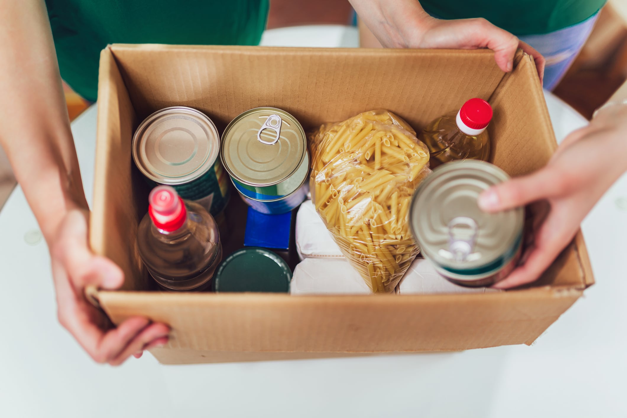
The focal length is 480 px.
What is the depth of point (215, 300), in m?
0.315
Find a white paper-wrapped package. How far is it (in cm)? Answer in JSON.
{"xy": [430, 280], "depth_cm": 41.8}
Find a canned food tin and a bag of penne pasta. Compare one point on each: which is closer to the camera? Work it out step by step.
Canned food tin: pixel (466, 225), depth ≈ 31.5 cm
Bag of penne pasta: pixel (369, 192), depth ≈ 40.5 cm
Depths: 31.5 < 40.5
Answer: canned food tin
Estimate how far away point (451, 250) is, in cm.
31.3
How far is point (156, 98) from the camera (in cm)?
44.2
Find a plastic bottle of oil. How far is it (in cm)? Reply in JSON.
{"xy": [178, 242], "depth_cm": 38.9}
